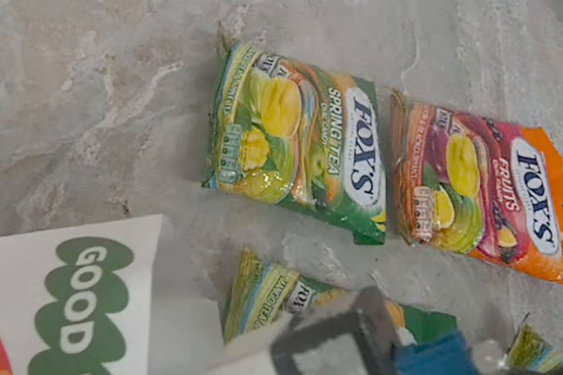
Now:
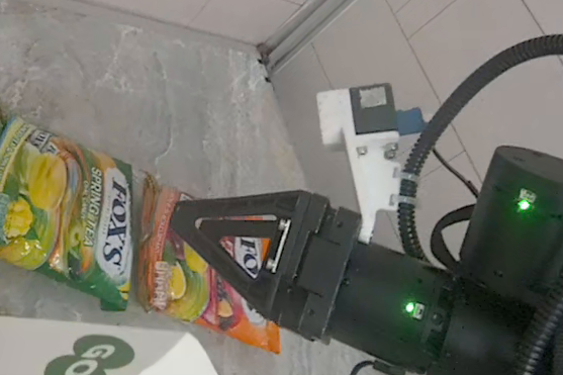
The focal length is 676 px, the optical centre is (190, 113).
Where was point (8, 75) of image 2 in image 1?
[228, 2]
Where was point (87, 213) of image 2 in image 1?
[329, 138]
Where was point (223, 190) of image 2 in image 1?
[487, 101]
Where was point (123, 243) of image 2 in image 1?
[373, 168]
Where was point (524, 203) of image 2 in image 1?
moved
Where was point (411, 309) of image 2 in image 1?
moved
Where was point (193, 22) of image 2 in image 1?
out of view
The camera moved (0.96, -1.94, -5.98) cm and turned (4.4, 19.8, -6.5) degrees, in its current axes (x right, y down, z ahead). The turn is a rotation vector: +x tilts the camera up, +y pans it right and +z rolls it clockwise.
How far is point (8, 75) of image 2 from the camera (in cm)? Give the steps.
Same point in image 1: (228, 2)
Lens distortion: small, but non-square pixels can throw off triangulation
Depth by eye: about 63.4 cm
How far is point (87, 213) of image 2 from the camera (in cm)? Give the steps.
Same point in image 1: (329, 138)
Lens distortion: small, but non-square pixels can throw off triangulation
Depth by eye: about 56.8 cm
